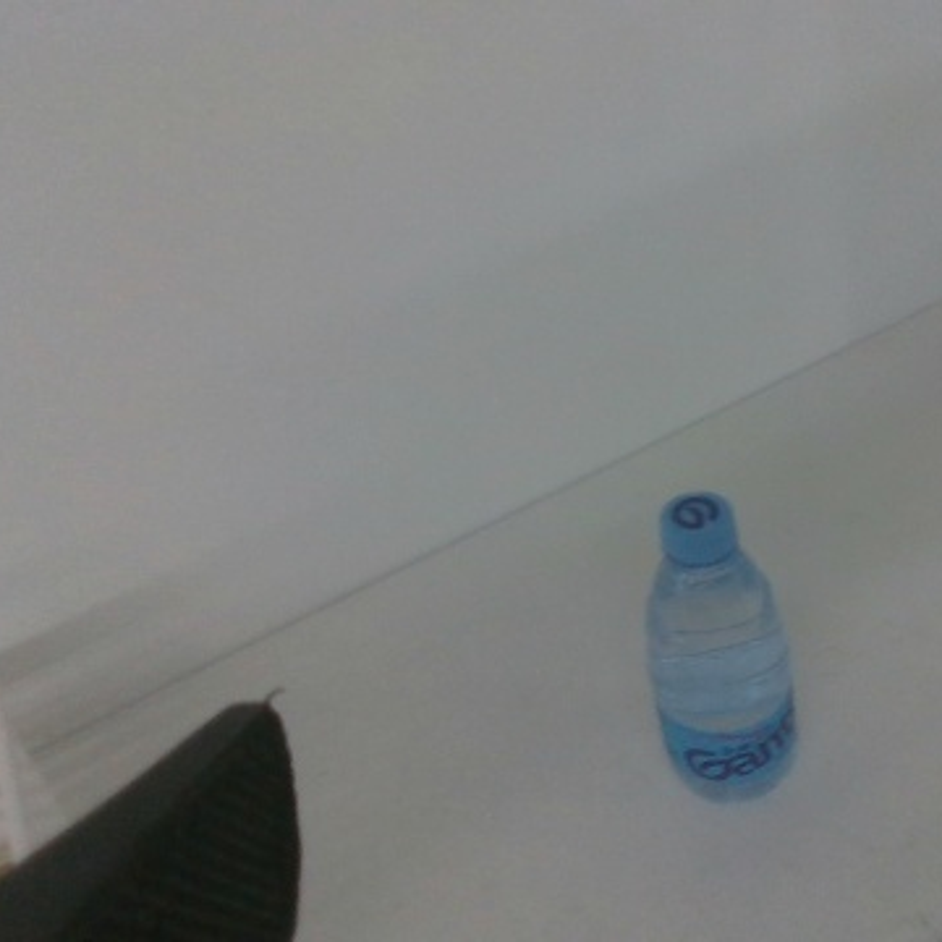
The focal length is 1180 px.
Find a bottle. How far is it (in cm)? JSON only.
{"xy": [720, 679], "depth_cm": 49.7}
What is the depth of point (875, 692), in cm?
59.6
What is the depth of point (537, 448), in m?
0.731
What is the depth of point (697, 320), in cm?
74.0
